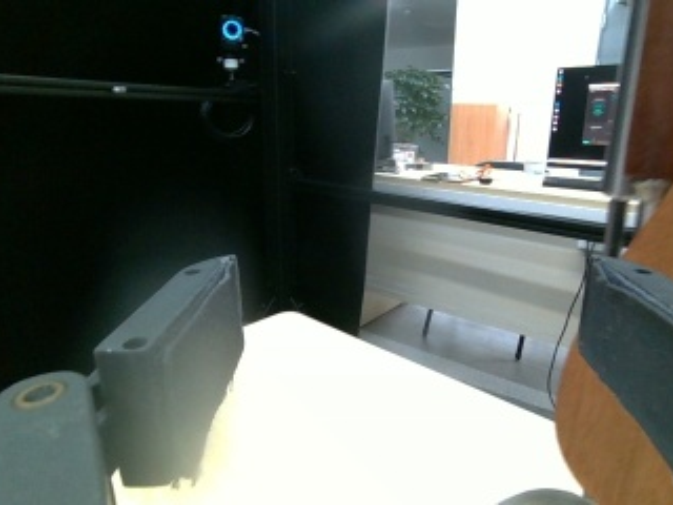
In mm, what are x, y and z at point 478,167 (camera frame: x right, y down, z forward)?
(646, -386, 2028)

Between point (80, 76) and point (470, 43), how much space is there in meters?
4.510

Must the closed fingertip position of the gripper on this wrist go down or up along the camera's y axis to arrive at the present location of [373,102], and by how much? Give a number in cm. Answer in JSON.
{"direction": "up", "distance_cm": 44.9}

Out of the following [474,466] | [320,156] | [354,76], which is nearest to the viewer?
[474,466]

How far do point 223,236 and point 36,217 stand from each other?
561 mm

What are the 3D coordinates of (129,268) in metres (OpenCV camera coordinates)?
(-0.608, 0.047, 1.394)

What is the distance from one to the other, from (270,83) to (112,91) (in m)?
0.473

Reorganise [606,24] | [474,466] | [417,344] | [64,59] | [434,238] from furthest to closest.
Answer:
1. [606,24]
2. [417,344]
3. [434,238]
4. [64,59]
5. [474,466]

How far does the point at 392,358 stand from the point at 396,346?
4.520 feet

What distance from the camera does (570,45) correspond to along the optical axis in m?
4.166

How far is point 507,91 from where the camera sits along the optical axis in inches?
182.12

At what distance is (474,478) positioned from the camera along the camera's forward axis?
0.396 meters

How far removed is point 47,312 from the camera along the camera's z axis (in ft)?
4.082

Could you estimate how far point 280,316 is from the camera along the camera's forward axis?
2.416 ft

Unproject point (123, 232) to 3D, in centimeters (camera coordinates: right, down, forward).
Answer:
(-61.2, -5.7, 136.1)

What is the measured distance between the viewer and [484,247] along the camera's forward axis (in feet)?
5.062

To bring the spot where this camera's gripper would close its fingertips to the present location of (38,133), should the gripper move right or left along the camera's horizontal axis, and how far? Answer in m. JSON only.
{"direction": "left", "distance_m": 0.737}

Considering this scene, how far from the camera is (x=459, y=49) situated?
15.975ft

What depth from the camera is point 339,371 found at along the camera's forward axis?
0.576 metres

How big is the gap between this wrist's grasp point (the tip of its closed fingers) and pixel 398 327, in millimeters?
2043

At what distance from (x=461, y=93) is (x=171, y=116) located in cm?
423.5

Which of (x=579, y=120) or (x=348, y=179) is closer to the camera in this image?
(x=348, y=179)

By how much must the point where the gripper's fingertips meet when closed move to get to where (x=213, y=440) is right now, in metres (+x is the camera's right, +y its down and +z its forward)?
(-0.138, 0.177, 0.347)

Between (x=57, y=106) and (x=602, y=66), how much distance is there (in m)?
1.663

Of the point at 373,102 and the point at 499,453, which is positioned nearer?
the point at 499,453

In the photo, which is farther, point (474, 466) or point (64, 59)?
point (64, 59)

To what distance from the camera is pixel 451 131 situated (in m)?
5.024
